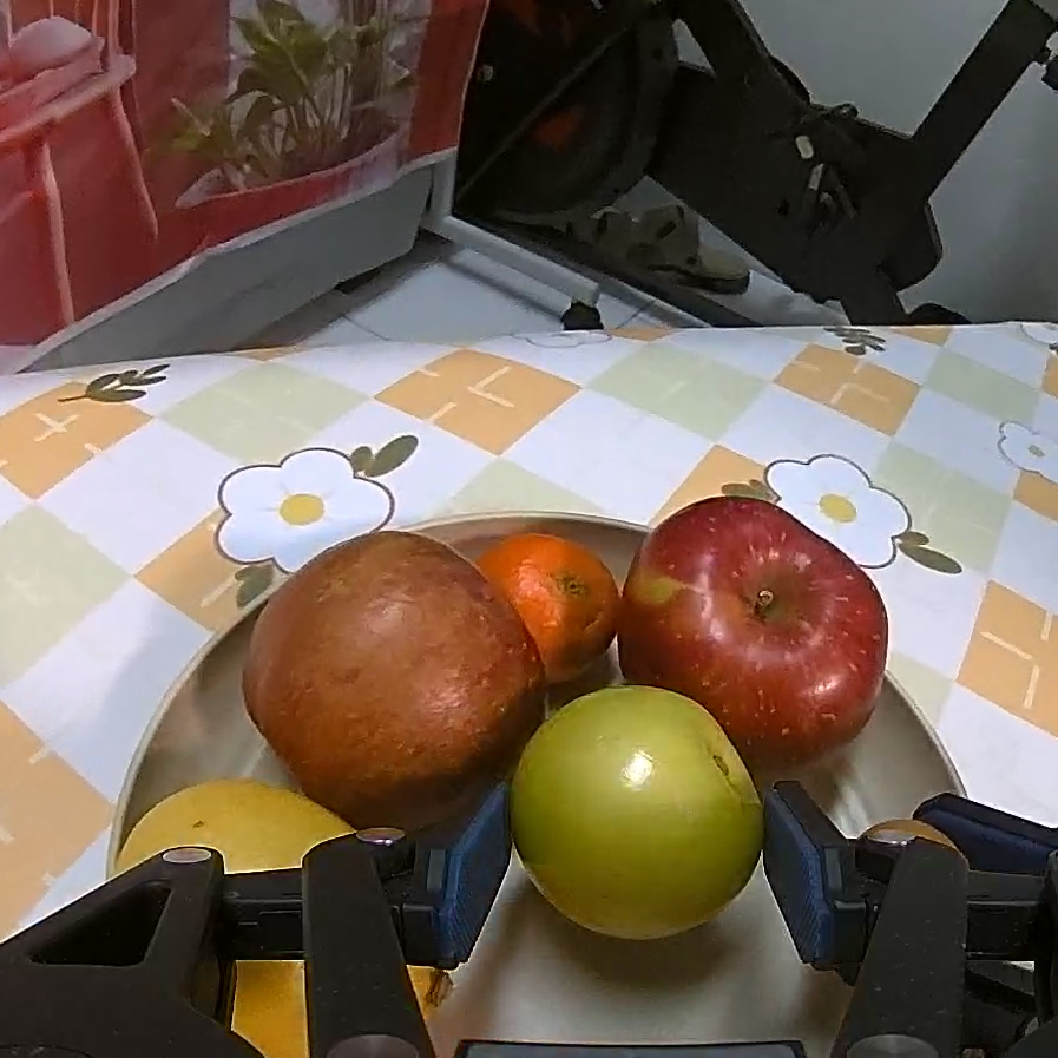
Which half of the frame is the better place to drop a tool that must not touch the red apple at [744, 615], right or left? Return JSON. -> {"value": "left"}
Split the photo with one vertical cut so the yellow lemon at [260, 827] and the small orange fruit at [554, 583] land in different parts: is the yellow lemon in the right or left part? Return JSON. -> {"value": "left"}
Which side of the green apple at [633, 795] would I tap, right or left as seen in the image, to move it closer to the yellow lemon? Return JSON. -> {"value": "right"}
